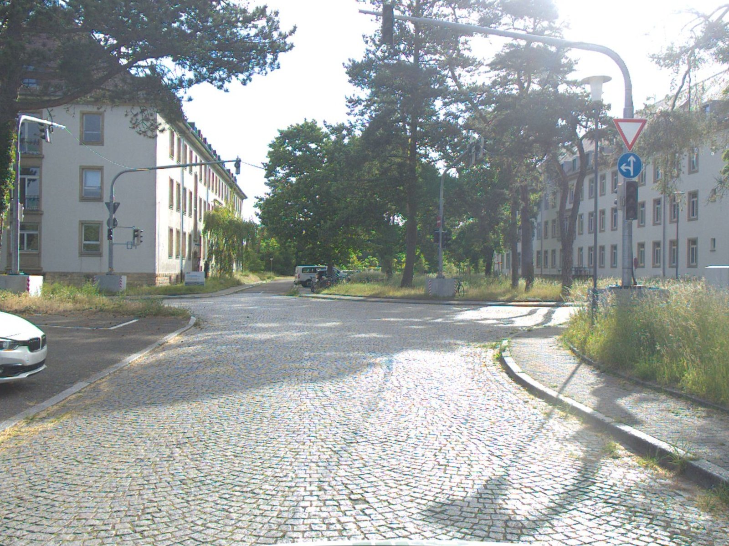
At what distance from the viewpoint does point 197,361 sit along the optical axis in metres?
12.5

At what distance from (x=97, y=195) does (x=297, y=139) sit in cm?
1729

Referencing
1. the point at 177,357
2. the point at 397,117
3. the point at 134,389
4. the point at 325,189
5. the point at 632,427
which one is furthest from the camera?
the point at 325,189

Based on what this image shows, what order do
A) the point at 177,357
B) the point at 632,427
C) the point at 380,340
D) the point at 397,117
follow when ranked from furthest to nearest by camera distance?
the point at 397,117, the point at 380,340, the point at 177,357, the point at 632,427

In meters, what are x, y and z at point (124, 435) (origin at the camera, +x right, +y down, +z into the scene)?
(-2.23, 1.44, 6.85)

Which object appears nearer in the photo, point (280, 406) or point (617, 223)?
point (280, 406)

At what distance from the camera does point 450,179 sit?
1663 inches

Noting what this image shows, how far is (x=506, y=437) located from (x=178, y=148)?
5426 centimetres

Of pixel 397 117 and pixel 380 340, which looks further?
pixel 397 117

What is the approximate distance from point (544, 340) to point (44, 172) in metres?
41.3

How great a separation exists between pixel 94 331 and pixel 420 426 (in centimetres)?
1212

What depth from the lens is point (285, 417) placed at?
25.1ft

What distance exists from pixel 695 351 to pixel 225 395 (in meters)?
6.12

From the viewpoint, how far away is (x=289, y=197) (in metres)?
56.3

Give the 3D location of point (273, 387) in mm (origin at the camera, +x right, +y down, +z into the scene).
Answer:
(-1201, 1431, 9669)

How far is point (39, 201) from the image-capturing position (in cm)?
5412

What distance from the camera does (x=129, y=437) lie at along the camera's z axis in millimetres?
6793

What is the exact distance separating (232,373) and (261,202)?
158 feet

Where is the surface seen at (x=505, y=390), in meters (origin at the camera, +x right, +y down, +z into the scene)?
(1.93, 1.55, 10.11)

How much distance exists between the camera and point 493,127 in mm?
39159

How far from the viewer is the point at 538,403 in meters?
9.09

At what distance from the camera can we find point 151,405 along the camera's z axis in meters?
8.47

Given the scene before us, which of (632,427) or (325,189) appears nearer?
(632,427)
